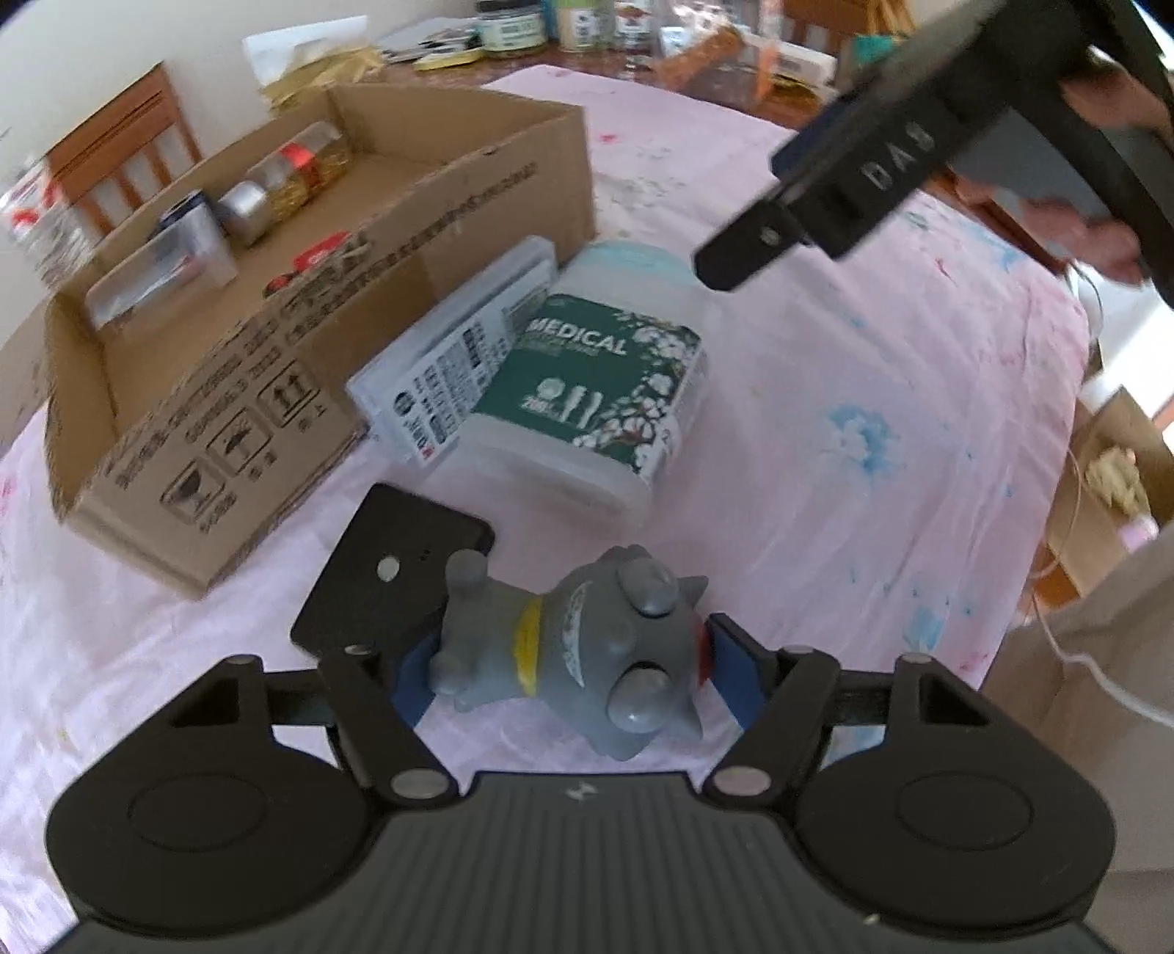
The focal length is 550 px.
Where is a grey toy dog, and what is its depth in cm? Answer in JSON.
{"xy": [613, 647], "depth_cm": 11.7}
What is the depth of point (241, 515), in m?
0.176
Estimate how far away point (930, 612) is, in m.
0.158
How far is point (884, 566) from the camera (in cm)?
16.9
